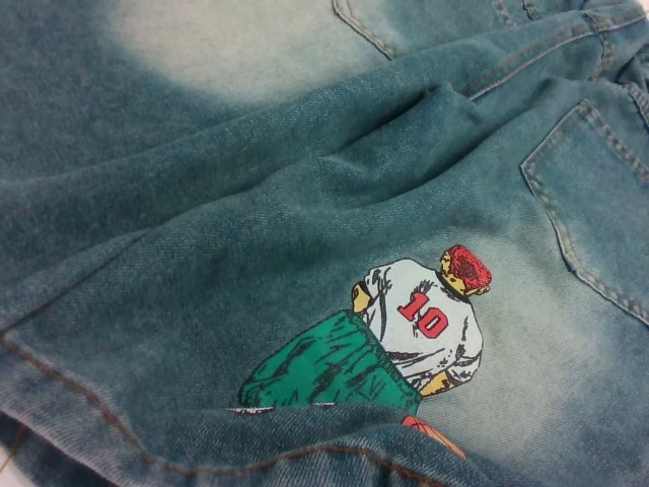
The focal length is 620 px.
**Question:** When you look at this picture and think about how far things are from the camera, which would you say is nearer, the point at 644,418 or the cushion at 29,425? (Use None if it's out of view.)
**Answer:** None

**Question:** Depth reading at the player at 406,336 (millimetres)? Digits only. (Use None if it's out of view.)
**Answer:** 246

